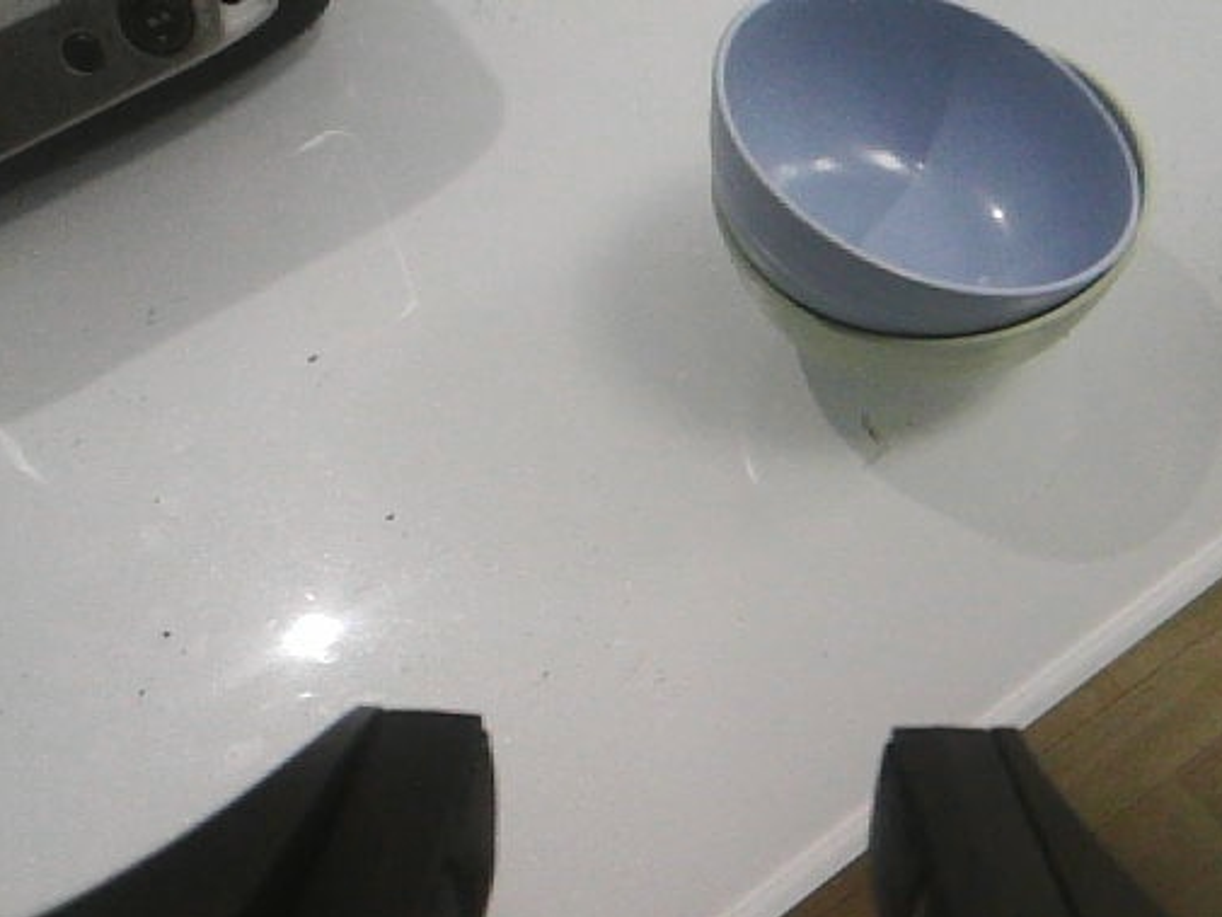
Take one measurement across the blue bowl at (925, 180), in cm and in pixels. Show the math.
True size: about 13.1 cm
Opposite edges: (715, 168), (1138, 168)
Size in the image = 1138 - 715 = 423 px
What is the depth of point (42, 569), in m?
0.394
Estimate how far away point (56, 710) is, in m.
0.369
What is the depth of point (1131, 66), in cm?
46.1
